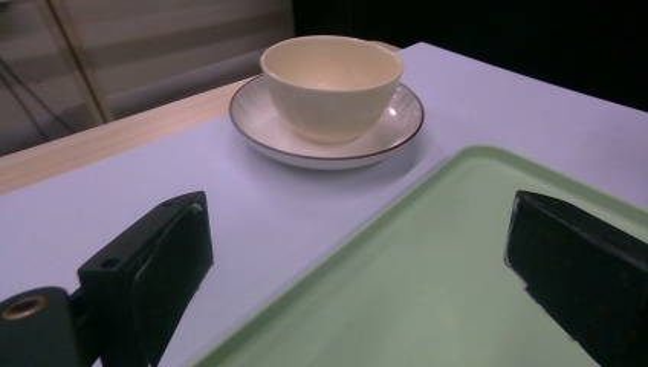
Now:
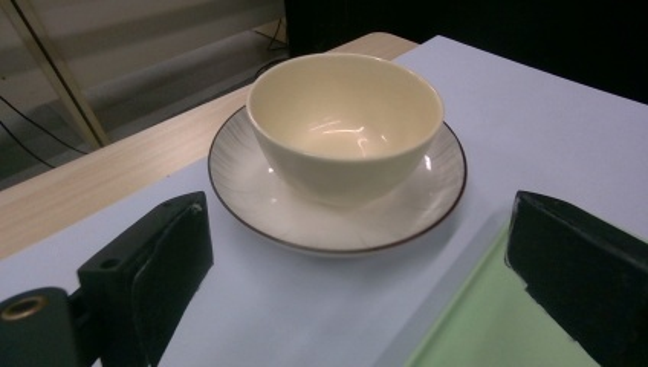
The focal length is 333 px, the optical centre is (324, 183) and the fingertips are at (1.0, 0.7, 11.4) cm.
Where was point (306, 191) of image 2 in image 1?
[305, 128]
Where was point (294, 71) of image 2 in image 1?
[297, 45]
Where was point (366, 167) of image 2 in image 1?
[348, 98]
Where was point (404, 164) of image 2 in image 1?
[374, 102]
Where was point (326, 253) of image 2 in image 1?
[320, 160]
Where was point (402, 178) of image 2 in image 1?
[374, 118]
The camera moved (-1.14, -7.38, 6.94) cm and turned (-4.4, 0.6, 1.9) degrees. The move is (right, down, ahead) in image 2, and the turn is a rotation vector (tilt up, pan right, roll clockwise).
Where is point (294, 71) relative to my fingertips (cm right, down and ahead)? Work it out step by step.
In image 1: (297, 45)
Lens distortion: small
With the camera's turn undone = (297, 45) rotated by (4.4, -0.6, -1.9) degrees = (287, 15)
Disparity in y = 15 - 71 = -56 px
Pixels from centre = 15 - 183 = -168 px
Depth = (focal length × move down - pixels from centre × move ahead) / disparity = (333 × (-7.38) - (-168) × 6.94) / (-56) = (-2457.54 - (-1165.92)) / (-56) = -1291.62 / (-56) = 23.1 cm
Right of the camera = (x - centre x) × depth / focal length = (294 - 324) × 23.1 / 333 = -2.1 cm
Down from the camera = (y - centre y) × depth / focal length = (71 - 183) × 23.1 / 333 = -7.8 cm
From the fingertips = (right, down, depth) - fingertips = (-2.1, -7.8, 23.1) - (1.0, 0.7, 11.4) = (-3.1, -8.5, 11.7) cm
Between the fingers? no
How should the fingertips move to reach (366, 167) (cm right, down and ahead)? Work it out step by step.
In image 1: (348, 98)
Lens distortion: small
With the camera's turn undone = (348, 98) rotated by (4.4, -0.6, -1.9) degrees = (342, 70)
Disparity in y = 70 - 167 = -97 px
Pixels from centre = 70 - 183 = -113 px
Depth = (focal length × move down - pixels from centre × move ahead) / disparity = (333 × (-7.38) - (-113) × 6.94) / (-97) = (-2457.54 - (-784.22)) / (-97) = -1673.32 / (-97) = 17.3 cm
Right of the camera = (x - centre x) × depth / focal length = (366 - 324) × 17.3 / 333 = 2.2 cm
Down from the camera = (y - centre y) × depth / focal length = (167 - 183) × 17.3 / 333 = -0.8 cm
From the fingertips = (right, down, depth) - fingertips = (2.2, -0.8, 17.3) - (1.0, 0.7, 11.4) = (1.2, -1.5, 5.9) cm
Between the fingers? no
